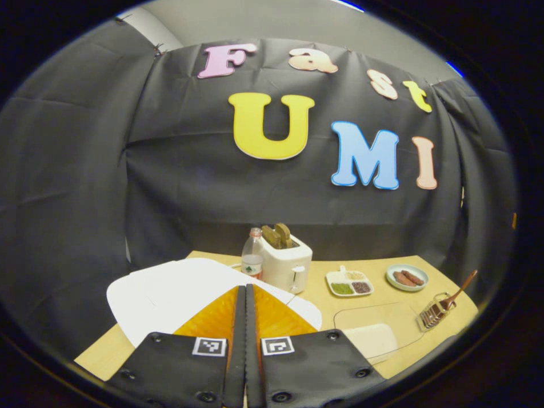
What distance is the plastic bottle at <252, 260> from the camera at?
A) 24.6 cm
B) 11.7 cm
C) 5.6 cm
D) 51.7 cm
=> D
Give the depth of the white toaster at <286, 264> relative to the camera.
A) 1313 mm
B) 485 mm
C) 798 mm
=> B
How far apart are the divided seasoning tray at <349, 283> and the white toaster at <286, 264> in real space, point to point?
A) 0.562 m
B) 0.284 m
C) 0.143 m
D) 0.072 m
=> B
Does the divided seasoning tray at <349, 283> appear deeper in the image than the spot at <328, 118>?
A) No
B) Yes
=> A
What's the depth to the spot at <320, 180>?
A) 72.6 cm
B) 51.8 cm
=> A
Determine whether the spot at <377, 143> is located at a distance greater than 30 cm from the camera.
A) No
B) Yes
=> B
